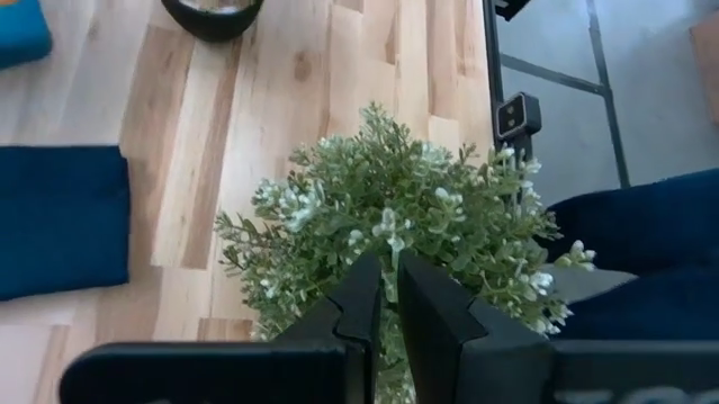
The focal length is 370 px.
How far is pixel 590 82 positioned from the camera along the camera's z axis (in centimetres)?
213.4

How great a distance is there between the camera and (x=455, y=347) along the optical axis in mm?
60

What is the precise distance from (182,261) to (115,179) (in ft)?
0.282

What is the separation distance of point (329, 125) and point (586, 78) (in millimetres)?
2315

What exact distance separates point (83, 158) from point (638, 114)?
2784 millimetres

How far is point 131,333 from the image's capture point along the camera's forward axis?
280 millimetres

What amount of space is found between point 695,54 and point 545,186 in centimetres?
211.8

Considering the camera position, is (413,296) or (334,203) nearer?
(413,296)

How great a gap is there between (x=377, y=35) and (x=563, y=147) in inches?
70.08

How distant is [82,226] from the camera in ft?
0.906

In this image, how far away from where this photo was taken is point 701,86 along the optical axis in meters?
2.593

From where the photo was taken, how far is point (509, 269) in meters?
0.168

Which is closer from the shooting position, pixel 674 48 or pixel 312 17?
pixel 312 17

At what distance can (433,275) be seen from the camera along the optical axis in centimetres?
8.7

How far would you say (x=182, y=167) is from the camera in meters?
0.328

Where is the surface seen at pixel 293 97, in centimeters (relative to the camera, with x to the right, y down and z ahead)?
(-7.0, -11.1, 38.7)

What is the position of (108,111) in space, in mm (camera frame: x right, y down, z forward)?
(-221, -79, 319)

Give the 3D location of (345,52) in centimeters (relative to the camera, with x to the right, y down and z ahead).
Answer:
(-1.6, -17.5, 42.7)

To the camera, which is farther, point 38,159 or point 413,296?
point 38,159

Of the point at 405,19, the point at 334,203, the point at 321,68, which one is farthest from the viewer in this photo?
the point at 405,19

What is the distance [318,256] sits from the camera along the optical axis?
0.182 metres

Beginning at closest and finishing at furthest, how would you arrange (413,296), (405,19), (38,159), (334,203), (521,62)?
(413,296) < (334,203) < (38,159) < (405,19) < (521,62)

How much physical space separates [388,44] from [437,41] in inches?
2.98
